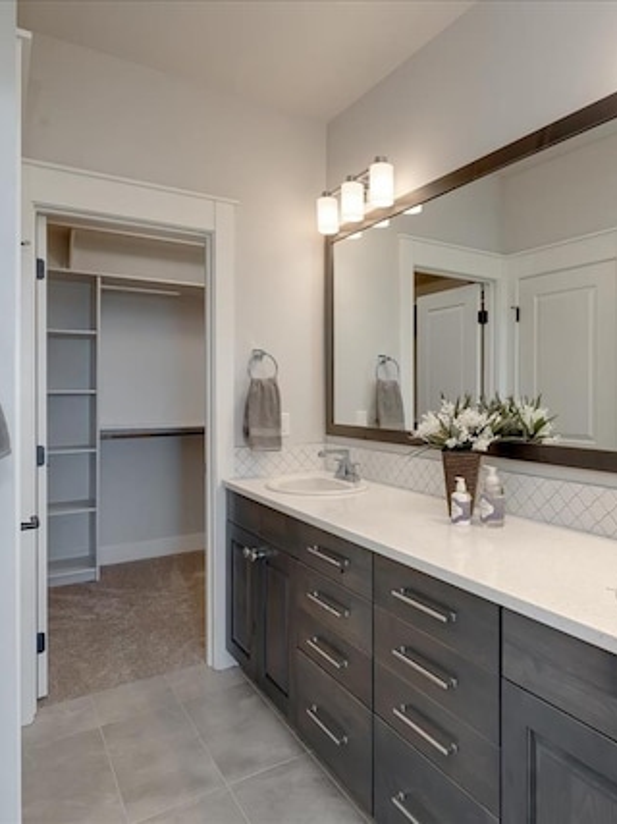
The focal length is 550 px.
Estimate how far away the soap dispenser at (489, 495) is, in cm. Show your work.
Edge pixels: (491, 465), (490, 526)
Real size ≈ 19.0 cm
Size in pixels = sqrt((491 - 490)^2 + (526 - 465)^2) = 61 px
Depth = focal length * real size / size in pixels = 550 * 19.0 / 61 = 171.3 cm
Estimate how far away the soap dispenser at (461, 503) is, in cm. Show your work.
Edge pixels: (461, 476), (461, 524)
Real size ≈ 15.4 cm
Size in pixels = 524 - 476 = 48 px
Depth = focal length * real size / size in pixels = 550 * 15.4 / 48 = 176.5 cm
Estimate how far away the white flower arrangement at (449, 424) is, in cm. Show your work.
Edge pixels: (412, 432), (496, 438)
Real size ≈ 27.8 cm
Size in pixels = sqrt((496 - 412)^2 + (438 - 432)^2) = 84 px
Depth = focal length * real size / size in pixels = 550 * 27.8 / 84 = 182.0 cm
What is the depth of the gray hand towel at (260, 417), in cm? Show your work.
Edge pixels: (262, 377), (262, 450)
Real size ≈ 34.7 cm
Size in pixels = 450 - 377 = 73 px
Depth = focal length * real size / size in pixels = 550 * 34.7 / 73 = 261.4 cm
